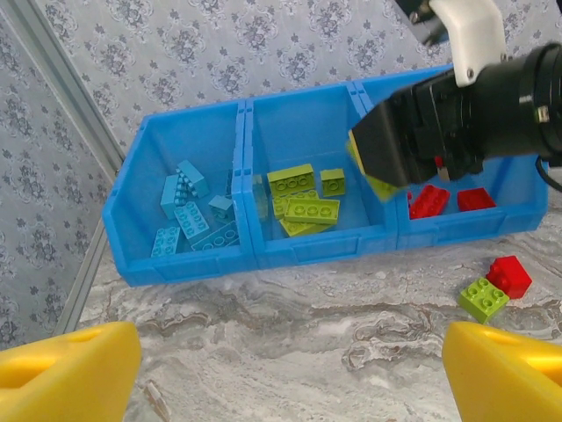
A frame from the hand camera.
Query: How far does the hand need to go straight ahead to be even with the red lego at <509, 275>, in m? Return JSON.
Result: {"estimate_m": 0.205}
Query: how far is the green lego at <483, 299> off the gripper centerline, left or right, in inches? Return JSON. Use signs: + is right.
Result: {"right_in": 7.4}
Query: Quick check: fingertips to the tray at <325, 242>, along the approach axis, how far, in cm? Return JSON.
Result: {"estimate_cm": 24.7}
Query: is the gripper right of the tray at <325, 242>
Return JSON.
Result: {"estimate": false}
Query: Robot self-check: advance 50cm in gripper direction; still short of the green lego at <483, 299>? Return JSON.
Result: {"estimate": false}
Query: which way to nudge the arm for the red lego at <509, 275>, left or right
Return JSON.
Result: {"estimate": "right"}
